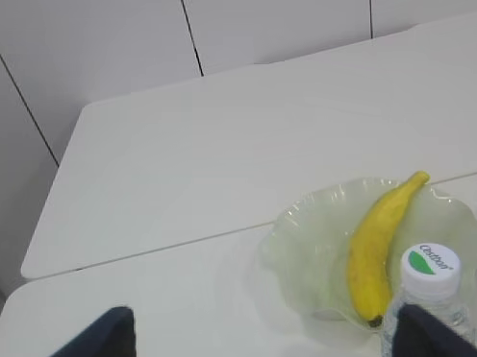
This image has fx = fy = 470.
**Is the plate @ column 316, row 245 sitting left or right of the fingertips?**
Right.

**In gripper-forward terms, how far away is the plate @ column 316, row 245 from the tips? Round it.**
Approx. 39 cm.

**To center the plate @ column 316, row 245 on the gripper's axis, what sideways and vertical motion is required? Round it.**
Right by 7 cm, then down by 15 cm.

